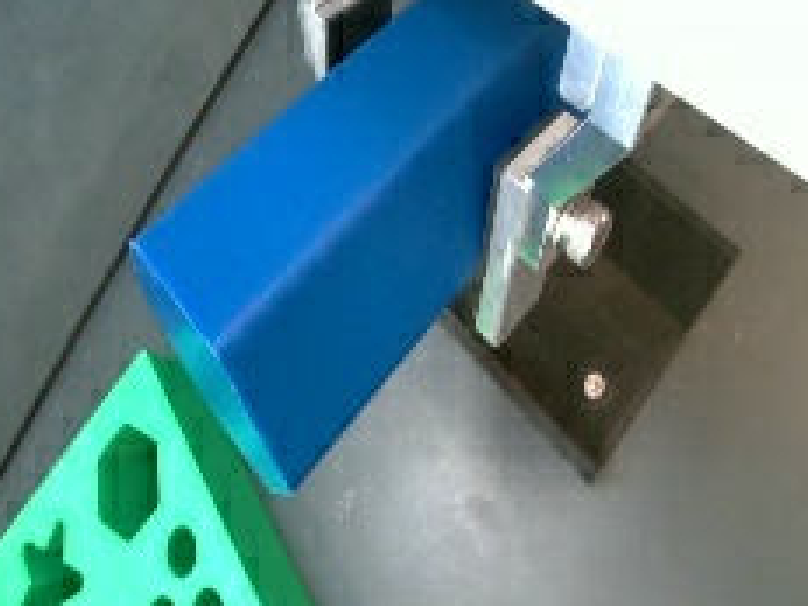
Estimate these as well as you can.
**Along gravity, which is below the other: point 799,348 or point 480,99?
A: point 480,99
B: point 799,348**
B

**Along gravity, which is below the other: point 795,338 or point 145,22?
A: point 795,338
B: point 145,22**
A

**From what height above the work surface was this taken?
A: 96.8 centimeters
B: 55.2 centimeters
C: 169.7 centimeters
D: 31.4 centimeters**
D

